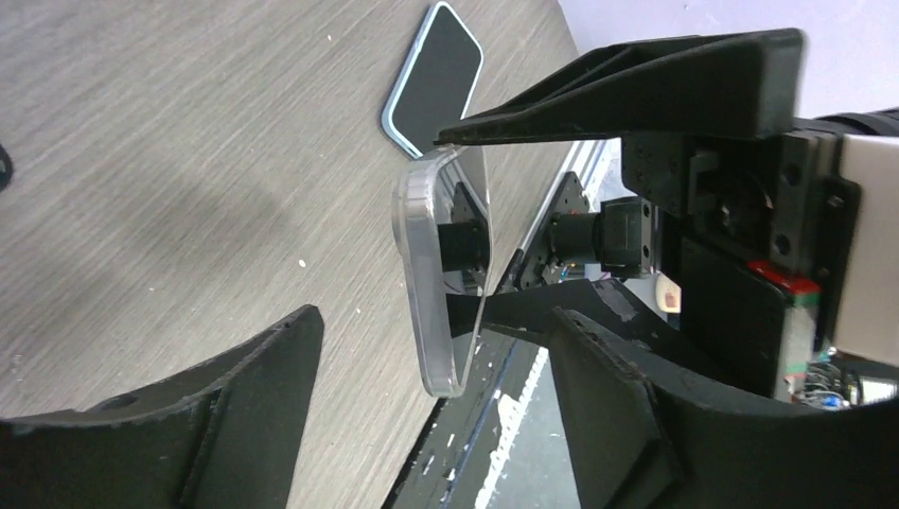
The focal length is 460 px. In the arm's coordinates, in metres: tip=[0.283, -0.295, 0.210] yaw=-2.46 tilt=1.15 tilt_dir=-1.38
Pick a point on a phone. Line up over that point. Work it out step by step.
Phone: at (428, 100)
Spot straight below the gripper: (210, 299)
Offset right in the picture ~ 0.177 m
Offset up in the picture ~ 0.176 m
Picture right, in the arm's axes = (cos(yaw), sin(yaw)) = (cos(-2.46), sin(-2.46)) = (-0.777, -0.630)
Picture up, in the arm's axes = (-sin(yaw), cos(yaw)) = (0.630, -0.777)
Move = offset right * picture right + offset up * picture up = 0.177 * (-0.777, -0.630) + 0.176 * (0.630, -0.777) = (-0.027, -0.248) m
Target = tip + move = (0.283, -0.295) + (-0.027, -0.248) = (0.256, -0.543) m
Length of the move = sqrt((-0.027)**2 + (-0.248)**2) = 0.249 m
Lined up before moving (within 0.02 m)? 0.249 >= 0.02, so no
